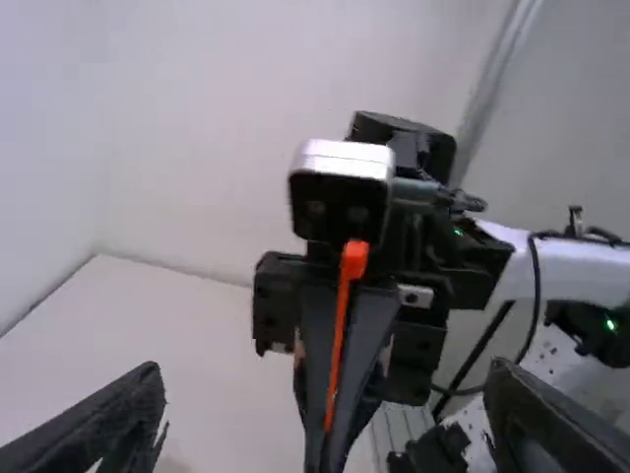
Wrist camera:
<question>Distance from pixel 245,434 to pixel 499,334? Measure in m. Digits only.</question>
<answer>0.589</answer>
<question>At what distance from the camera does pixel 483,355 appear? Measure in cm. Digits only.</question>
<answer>89.0</answer>
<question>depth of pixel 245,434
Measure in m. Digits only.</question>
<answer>0.628</answer>
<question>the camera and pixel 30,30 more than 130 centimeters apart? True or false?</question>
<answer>False.</answer>
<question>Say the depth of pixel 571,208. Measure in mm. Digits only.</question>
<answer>746</answer>
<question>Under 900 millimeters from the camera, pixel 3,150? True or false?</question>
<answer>True.</answer>
